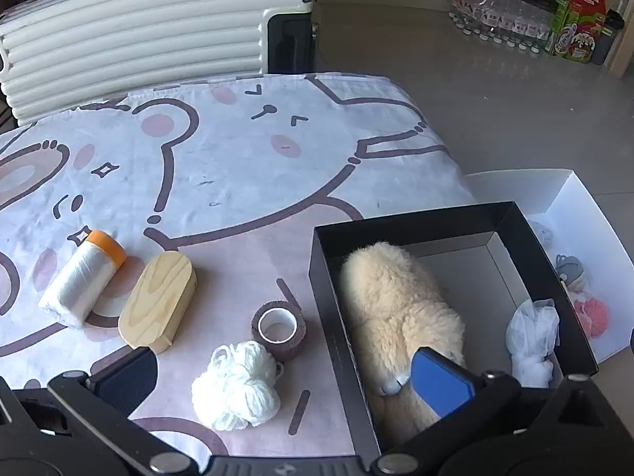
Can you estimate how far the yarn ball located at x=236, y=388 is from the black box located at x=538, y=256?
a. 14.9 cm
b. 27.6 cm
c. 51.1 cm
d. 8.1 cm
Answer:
b. 27.6 cm
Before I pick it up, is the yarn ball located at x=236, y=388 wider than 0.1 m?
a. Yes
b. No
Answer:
b. No
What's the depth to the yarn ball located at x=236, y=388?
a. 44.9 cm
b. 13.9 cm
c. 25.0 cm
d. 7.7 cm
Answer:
c. 25.0 cm
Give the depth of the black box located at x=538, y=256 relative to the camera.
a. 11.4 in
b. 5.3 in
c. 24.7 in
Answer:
a. 11.4 in
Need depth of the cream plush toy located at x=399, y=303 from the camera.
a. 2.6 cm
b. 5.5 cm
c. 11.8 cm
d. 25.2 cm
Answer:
d. 25.2 cm
